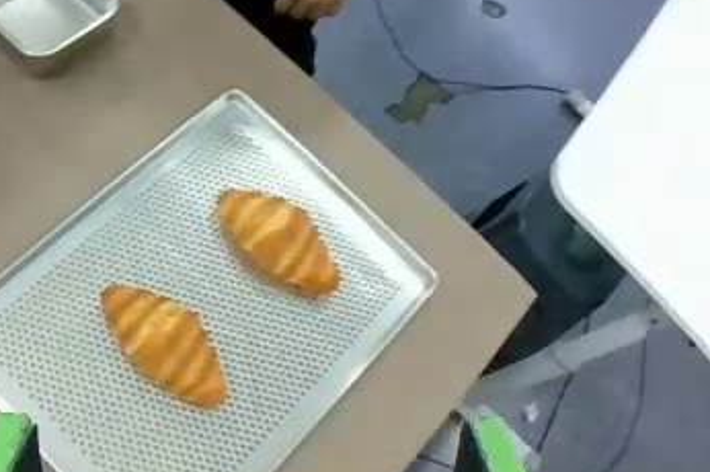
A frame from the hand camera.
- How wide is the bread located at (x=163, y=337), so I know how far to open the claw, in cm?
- 7.2 cm.
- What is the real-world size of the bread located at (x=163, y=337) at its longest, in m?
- 0.145 m.
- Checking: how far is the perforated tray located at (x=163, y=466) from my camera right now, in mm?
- 640 mm.
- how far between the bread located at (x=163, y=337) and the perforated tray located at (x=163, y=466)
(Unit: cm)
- 12.0 cm.
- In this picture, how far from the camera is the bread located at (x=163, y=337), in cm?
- 64.1 cm.
